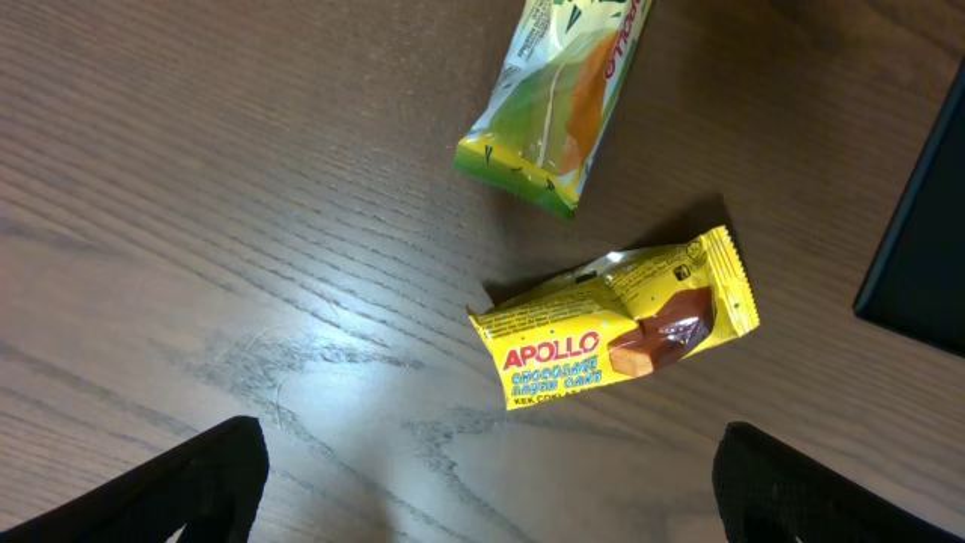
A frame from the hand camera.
the yellow Apollo packet at (652, 303) distance (gripper tips) = 118 mm
